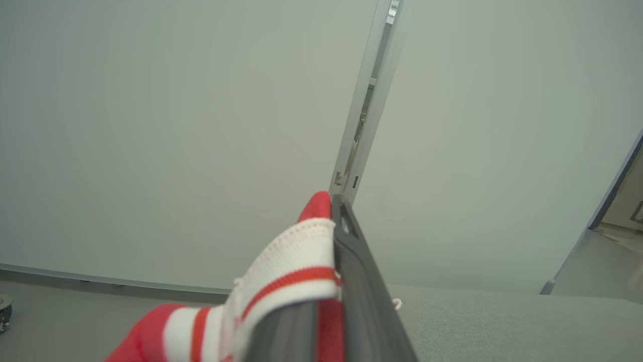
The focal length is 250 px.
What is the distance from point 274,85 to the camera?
23.27 inches

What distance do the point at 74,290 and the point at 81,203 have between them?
0.936ft

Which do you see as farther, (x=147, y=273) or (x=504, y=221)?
(x=504, y=221)

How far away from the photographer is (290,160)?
659 mm

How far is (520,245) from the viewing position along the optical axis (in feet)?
2.94

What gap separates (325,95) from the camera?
620 mm

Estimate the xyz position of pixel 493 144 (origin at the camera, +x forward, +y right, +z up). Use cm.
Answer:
(73.9, 52.5, 10.9)

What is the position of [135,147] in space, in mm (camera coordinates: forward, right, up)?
(582, -443, 79)

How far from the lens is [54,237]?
24.16 inches

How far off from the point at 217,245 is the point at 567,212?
1231 millimetres

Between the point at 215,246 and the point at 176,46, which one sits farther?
the point at 215,246

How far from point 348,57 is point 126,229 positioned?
72.6 cm

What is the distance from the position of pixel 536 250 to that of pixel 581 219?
21.6 cm

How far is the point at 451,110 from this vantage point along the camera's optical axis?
683mm

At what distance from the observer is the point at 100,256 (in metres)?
0.65

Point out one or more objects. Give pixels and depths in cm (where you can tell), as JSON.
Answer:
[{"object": "seat", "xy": [503, 322], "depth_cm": 46.4}, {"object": "striped cuff", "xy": [291, 271]}]

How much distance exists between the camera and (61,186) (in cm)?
57.9

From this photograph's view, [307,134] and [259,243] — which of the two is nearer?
[307,134]
